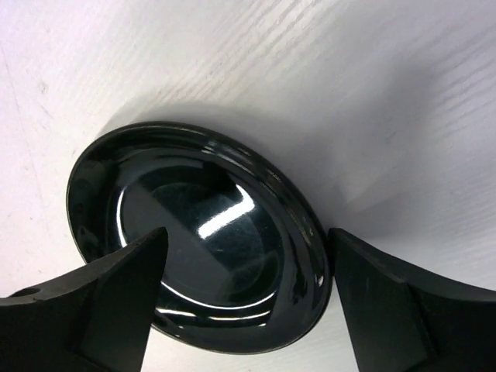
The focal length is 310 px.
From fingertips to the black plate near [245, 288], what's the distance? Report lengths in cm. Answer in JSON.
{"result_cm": 3.8}
